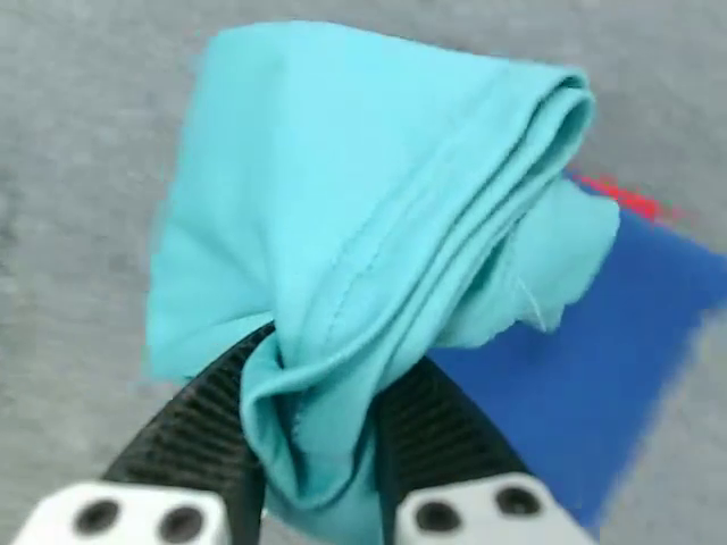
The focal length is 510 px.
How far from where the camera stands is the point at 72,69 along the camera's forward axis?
234 mm

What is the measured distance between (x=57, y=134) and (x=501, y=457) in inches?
9.37

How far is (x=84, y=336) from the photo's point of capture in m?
0.248

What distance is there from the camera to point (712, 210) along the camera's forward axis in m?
0.292

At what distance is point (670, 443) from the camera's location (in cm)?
30.4

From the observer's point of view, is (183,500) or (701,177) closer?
(183,500)

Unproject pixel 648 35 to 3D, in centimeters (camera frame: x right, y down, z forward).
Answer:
(15.4, -12.2, 27.4)

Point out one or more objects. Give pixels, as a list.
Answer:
- blue shirt [636,376]
- folded teal shirt [353,227]

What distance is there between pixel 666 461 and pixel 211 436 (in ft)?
1.017

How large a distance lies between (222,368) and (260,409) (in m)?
0.016

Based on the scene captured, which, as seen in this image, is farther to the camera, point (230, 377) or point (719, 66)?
point (719, 66)

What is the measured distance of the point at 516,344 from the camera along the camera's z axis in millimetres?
231

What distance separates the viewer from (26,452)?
0.818 ft

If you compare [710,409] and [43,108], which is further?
[710,409]

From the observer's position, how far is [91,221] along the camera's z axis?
242 millimetres

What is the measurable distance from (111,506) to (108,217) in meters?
0.195

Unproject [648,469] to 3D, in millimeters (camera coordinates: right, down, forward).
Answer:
(171, 119, 303)

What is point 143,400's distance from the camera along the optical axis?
25.4 cm
